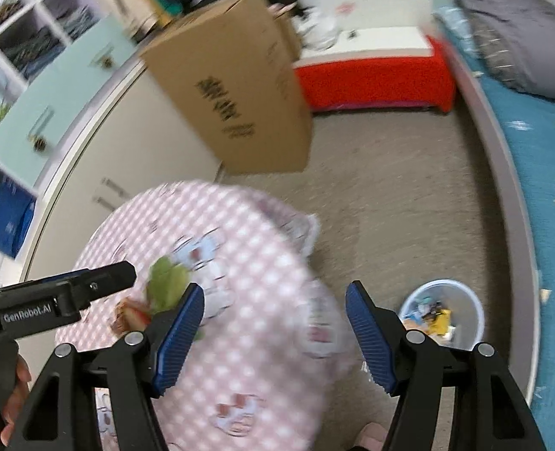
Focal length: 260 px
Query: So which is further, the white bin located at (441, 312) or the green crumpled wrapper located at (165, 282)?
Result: the white bin
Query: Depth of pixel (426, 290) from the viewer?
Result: 619 millimetres
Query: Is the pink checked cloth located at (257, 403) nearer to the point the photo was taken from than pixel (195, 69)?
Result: yes
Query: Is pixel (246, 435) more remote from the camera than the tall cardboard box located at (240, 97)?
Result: no
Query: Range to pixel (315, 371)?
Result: 225 millimetres
